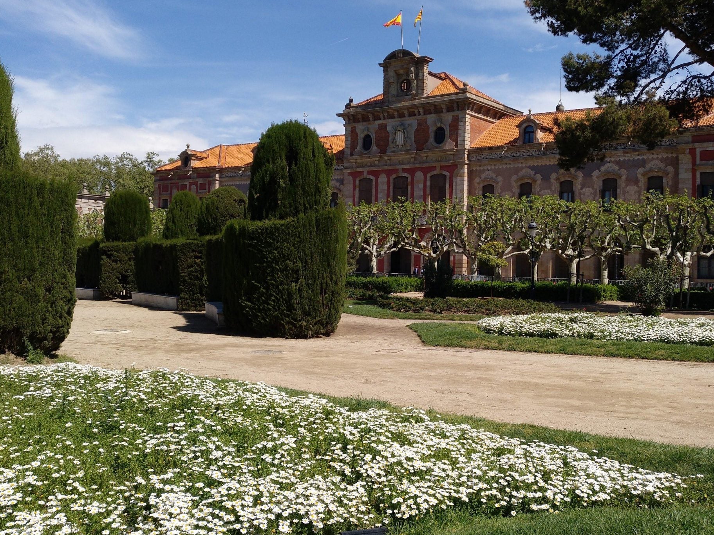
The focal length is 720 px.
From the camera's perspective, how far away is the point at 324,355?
11938mm

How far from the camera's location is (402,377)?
9.73m

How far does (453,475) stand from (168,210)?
2154 cm

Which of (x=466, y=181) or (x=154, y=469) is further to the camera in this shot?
(x=466, y=181)

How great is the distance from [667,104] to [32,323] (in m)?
21.9

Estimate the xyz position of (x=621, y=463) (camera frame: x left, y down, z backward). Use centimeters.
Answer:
(-199, 148, -539)

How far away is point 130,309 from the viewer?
21049mm

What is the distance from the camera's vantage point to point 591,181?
40.9 metres

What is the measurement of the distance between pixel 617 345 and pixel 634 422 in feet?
20.2

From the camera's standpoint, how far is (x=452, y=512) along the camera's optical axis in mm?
4483

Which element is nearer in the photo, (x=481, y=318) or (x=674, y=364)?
(x=674, y=364)

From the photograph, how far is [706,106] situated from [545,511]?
24192mm

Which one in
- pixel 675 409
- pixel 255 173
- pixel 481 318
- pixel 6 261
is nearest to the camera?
pixel 675 409

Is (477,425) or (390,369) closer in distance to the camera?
(477,425)

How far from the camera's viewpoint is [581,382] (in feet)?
31.3

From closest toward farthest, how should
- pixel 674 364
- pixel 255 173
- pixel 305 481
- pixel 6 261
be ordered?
1. pixel 305 481
2. pixel 6 261
3. pixel 674 364
4. pixel 255 173

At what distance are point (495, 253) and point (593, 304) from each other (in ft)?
16.4

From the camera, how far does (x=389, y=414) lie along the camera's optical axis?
6.43 m

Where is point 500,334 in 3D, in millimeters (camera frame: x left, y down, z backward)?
(-3058, 1411, -15218)

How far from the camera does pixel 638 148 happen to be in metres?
39.1

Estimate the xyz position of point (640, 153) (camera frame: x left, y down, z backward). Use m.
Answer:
(-15.82, -6.35, -39.14)

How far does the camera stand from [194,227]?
948 inches

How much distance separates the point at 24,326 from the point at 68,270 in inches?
38.3
